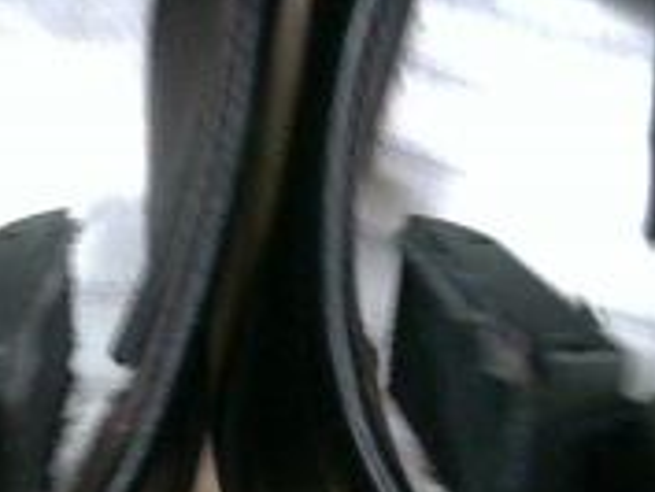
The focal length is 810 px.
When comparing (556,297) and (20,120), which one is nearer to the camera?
(556,297)

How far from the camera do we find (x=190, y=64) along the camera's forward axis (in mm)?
164

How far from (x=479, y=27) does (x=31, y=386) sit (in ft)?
0.45

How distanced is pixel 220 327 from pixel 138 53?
96mm

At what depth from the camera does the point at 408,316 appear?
9.6 centimetres

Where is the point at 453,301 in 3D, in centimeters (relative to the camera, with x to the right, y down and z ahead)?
(1.2, 0.6, 8.5)

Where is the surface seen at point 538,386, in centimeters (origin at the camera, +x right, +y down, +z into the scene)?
(1.8, 1.2, 7.5)

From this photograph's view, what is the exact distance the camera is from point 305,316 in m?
0.08

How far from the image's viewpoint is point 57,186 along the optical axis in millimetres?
160

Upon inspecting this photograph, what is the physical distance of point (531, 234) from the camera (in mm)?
182

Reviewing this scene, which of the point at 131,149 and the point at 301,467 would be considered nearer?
the point at 301,467

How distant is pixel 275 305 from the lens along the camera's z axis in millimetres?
89

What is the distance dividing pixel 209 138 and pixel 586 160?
0.12 meters

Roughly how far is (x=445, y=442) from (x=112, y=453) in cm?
3.5

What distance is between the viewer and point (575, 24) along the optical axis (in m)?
0.19

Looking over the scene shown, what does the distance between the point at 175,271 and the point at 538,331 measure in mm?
34

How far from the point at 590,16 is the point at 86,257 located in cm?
11.9

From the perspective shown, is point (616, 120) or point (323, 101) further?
point (616, 120)

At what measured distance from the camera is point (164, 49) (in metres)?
0.17

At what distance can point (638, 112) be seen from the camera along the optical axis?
0.19 m

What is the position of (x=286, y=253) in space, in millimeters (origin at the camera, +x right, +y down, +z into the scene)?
(-5, 1, 87)
